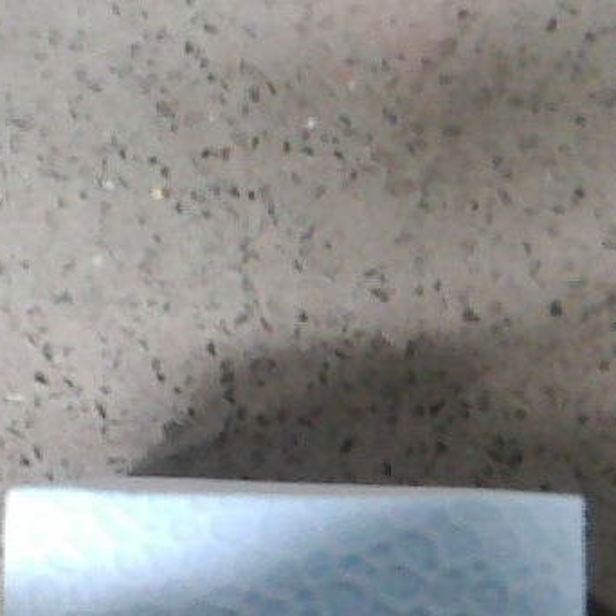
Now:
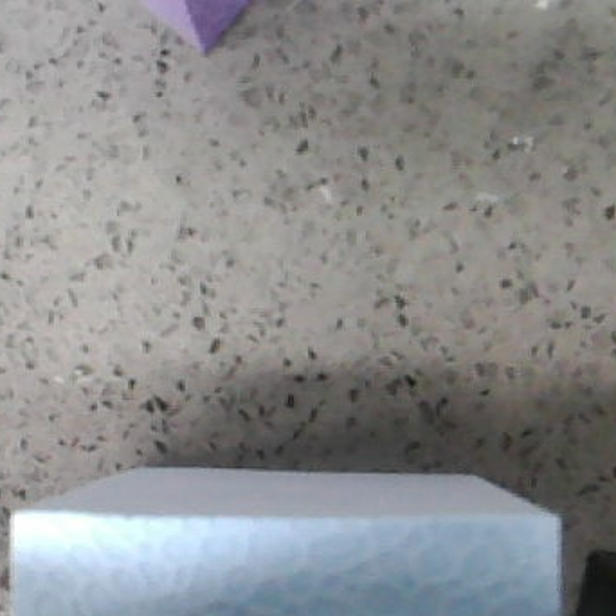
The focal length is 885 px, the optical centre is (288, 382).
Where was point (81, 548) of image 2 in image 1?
moved
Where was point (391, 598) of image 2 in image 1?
moved
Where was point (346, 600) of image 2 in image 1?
moved
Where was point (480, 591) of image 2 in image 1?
moved
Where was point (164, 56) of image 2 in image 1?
out of view
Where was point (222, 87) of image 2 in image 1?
out of view
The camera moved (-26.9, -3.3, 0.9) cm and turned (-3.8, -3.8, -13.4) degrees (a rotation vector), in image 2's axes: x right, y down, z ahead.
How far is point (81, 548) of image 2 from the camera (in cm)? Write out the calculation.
Match in image 1: it moved, so can't triangulate
Depth ≈ 9.7 cm
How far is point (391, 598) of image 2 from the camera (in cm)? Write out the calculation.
Match in image 1: it moved, so can't triangulate
Depth ≈ 9.5 cm
